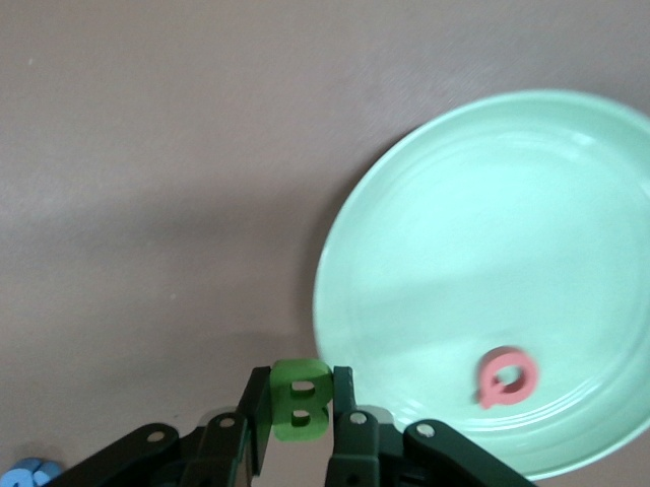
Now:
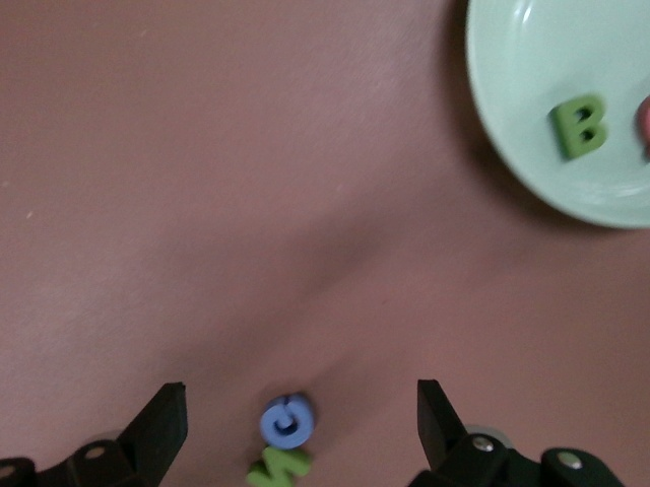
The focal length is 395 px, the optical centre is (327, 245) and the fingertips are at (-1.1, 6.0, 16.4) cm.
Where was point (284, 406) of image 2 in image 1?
[33, 473]
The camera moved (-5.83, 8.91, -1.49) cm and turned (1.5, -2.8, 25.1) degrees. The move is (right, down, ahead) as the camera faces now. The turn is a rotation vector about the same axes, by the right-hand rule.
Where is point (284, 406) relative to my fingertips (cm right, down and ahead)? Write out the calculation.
Same point in image 1: (33, 473)
Lens distortion: small
Corrected for the turn = (33, 473) rotated by (-1.5, 2.8, -25.1) degrees = (180, 579)
Parallax in y = 579 - 406 = 173 px
Pixels from centre = 579 - 245 = 334 px
Depth = (focal length * move down - pixels from centre * move ahead) / parallax = (395 * 8.91 - 334 * (-1.49)) / 173 = (3519.45 - (-497.66)) / 173 = 4017.11 / 173 = 23.2 cm
Right of the camera = (x - centre x) * depth / focal length = (284 - 327) * 23.2 / 395 = -2.5 cm
Down from the camera = (y - centre y) * depth / focal length = (406 - 245) * 23.2 / 395 = 9.5 cm
Offset = (right, down, depth) - fingertips = (-2.5, 9.5, 23.2) - (-1.1, 6.0, 16.4) = (-1.4, 3.5, 6.8) cm
Would closing now pinch that exact spot? no
